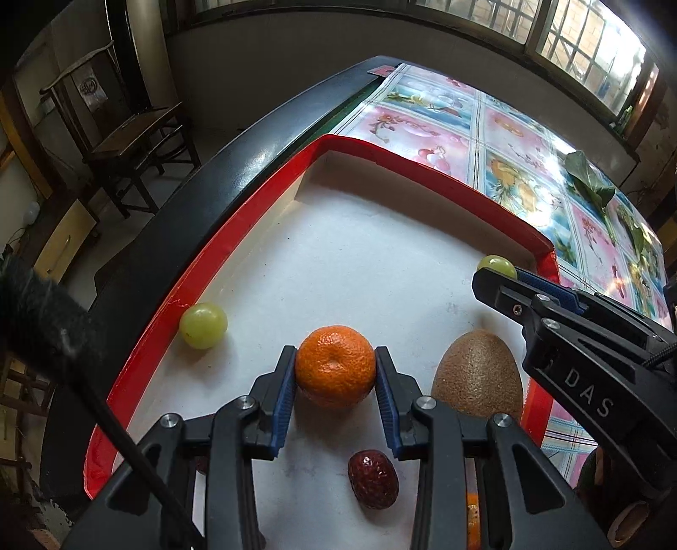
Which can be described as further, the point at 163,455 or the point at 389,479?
the point at 389,479

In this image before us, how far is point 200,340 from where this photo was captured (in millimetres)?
115

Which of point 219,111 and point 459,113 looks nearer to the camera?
point 459,113

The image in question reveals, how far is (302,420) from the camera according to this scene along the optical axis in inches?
4.54

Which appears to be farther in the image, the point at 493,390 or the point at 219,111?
the point at 219,111

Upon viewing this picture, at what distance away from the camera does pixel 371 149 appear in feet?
0.566

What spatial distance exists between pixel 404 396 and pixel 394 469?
0.047 meters

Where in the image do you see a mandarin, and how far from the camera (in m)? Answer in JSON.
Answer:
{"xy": [334, 364], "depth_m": 0.100}

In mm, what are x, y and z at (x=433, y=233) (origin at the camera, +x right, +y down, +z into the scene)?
(69, -37, 172)

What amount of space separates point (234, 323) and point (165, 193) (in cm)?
147.4

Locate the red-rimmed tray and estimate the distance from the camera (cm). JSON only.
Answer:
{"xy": [423, 169], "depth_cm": 16.5}

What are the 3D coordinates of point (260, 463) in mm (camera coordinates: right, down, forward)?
(-38, 87, 103)

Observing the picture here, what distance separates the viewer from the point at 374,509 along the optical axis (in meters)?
0.086

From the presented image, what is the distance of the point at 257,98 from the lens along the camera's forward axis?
45.35 inches

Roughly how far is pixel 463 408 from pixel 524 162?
33.1 cm

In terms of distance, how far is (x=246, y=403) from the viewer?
0.078m

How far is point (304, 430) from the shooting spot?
113 mm

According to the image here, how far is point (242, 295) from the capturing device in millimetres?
143
